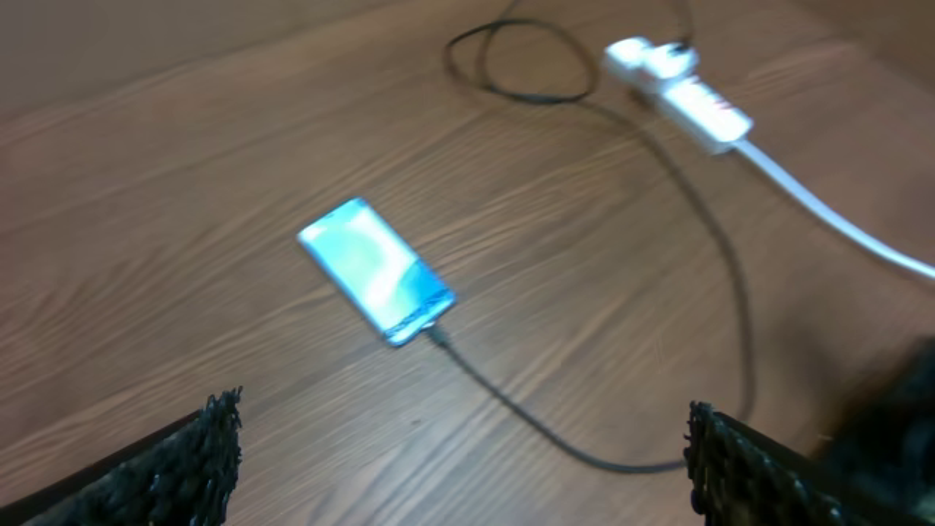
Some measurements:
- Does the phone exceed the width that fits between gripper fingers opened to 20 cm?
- no
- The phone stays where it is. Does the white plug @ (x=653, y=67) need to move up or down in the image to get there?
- down
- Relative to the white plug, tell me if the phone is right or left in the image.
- left
